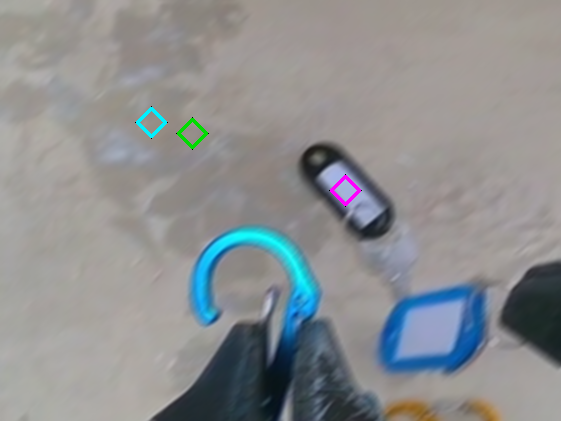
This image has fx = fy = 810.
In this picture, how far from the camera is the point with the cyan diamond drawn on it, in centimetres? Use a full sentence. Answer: The estimated depth of the point with the cyan diamond drawn on it from the camera is 33.4 centimetres.
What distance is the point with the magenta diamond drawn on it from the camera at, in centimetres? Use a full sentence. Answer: The point with the magenta diamond drawn on it is at a depth of 33.8 centimetres.
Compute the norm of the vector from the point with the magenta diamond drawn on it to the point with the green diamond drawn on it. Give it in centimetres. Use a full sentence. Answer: The point with the magenta diamond drawn on it and the point with the green diamond drawn on it are 6.8 centimetres apart.
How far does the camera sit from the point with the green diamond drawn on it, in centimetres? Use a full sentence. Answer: The picture puts the point with the green diamond drawn on it at a depth of 33.6 centimetres.
